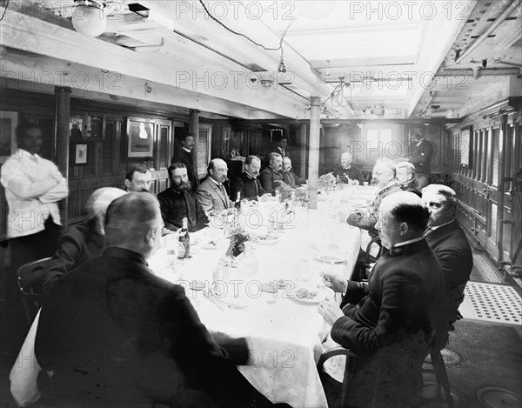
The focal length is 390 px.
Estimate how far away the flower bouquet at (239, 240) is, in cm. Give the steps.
Opposite edges: (240, 227), (231, 257)
Physical size ≈ 15.1 cm
Size in pixels = √((240 − 231)² + (257 − 227)²) = 31 px
Depth = focal length × physical size ÷ size in pixels = 390 × 15.1 ÷ 31 = 190.0 cm
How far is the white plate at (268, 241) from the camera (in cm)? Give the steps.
Opposite edges: (256, 240), (278, 240)
Physical size ≈ 15.4 cm
Size in pixels = 278 − 256 = 22 px
Depth = focal length × physical size ÷ size in pixels = 390 × 15.4 ÷ 22 = 273.0 cm
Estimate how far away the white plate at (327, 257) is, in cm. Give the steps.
Opposite edges: (314, 258), (345, 258)
Physical size ≈ 18.6 cm
Size in pixels = 345 − 314 = 31 px
Depth = focal length × physical size ÷ size in pixels = 390 × 18.6 ÷ 31 = 234.0 cm
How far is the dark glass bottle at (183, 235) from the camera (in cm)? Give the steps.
Opposite edges: (183, 217), (183, 259)
Physical size ≈ 23.2 cm
Size in pixels = 259 − 217 = 42 px
Depth = focal length × physical size ÷ size in pixels = 390 × 23.2 ÷ 42 = 215.4 cm
